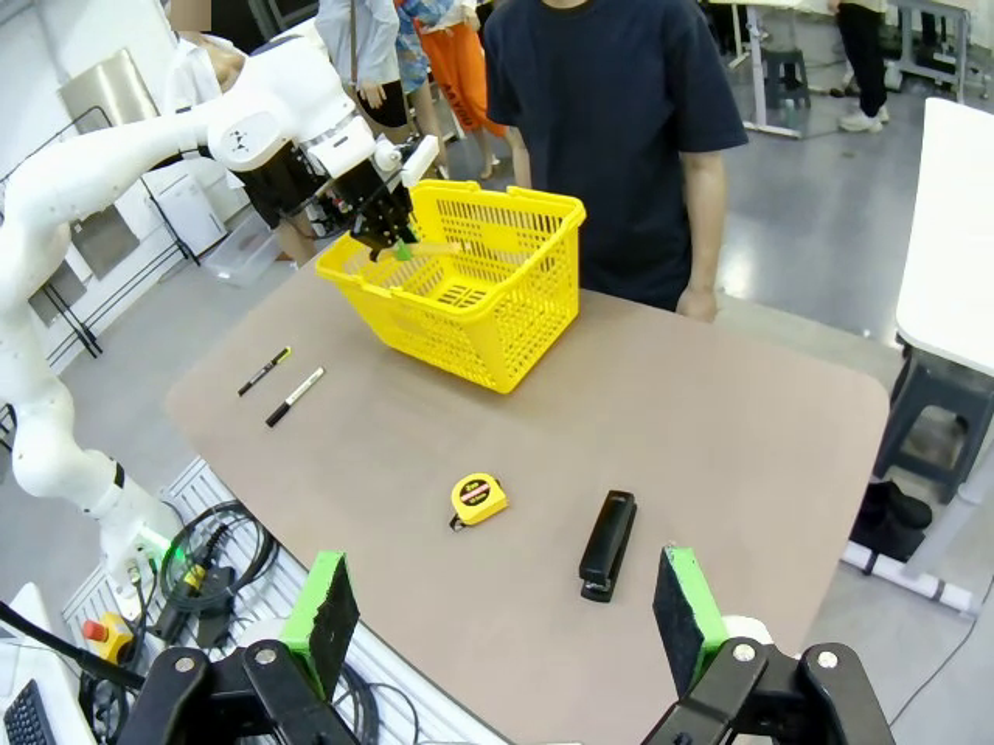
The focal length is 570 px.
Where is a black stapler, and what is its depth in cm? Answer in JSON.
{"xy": [612, 528], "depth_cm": 56.9}
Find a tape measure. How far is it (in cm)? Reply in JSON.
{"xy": [477, 495], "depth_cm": 67.0}
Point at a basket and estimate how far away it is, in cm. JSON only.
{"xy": [477, 311], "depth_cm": 63.0}
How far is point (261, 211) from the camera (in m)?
2.363
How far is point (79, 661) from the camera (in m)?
0.503
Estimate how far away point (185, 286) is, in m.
3.461
